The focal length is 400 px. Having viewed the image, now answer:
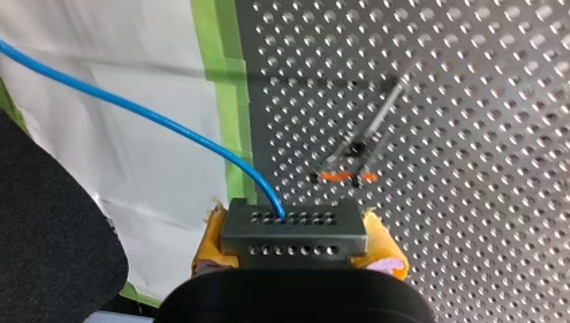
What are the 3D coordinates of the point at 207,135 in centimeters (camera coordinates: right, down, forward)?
(-9.5, -4.5, 48.4)

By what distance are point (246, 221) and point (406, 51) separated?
273mm

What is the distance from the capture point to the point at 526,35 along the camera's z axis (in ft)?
0.982

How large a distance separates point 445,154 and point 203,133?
0.893ft

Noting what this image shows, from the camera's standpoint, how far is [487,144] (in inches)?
13.83

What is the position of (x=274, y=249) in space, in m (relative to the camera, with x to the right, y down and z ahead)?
(-0.003, 0.022, 0.114)

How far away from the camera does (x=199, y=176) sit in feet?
1.743

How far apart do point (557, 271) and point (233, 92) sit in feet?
1.197

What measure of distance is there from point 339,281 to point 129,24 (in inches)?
17.85

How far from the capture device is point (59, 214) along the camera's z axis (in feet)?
2.172

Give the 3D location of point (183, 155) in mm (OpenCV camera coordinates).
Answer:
(-134, -23, 526)

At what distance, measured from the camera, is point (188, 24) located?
0.416m

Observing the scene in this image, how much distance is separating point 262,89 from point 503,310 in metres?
0.347

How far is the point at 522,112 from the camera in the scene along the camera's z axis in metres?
0.331

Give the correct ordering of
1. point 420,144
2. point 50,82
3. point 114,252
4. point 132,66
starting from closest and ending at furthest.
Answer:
point 420,144
point 132,66
point 50,82
point 114,252

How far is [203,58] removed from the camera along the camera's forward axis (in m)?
0.429

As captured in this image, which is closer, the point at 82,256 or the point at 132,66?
the point at 132,66

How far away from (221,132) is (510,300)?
36.0cm

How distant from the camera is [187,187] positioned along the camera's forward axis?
55.5cm

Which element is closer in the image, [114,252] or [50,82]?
[50,82]

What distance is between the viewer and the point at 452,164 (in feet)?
1.229

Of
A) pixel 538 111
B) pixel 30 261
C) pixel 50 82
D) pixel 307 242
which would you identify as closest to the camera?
pixel 307 242
